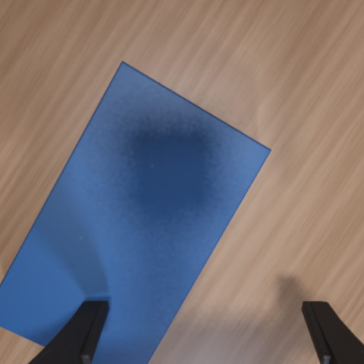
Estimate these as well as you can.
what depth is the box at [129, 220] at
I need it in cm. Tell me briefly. Relative to the camera, the box at [129, 220] sits at a depth of 11.2 centimeters.
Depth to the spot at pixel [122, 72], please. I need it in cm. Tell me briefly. The z-distance from the camera to the spot at pixel [122, 72] is 10.6 centimeters.
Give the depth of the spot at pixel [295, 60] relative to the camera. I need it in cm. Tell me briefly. The depth of the spot at pixel [295, 60] is 12.6 centimeters.
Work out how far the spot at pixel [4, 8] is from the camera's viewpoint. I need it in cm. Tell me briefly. In camera coordinates, the spot at pixel [4, 8] has a depth of 12.3 centimeters.
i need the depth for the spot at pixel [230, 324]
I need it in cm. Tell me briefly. Along the camera's viewing axis, the spot at pixel [230, 324] is 13.8 centimeters out.
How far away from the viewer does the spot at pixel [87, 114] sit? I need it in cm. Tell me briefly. The spot at pixel [87, 114] has a depth from the camera of 12.8 centimeters.
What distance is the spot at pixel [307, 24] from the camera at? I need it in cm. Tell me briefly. The estimated depth of the spot at pixel [307, 24] from the camera is 12.5 centimeters.
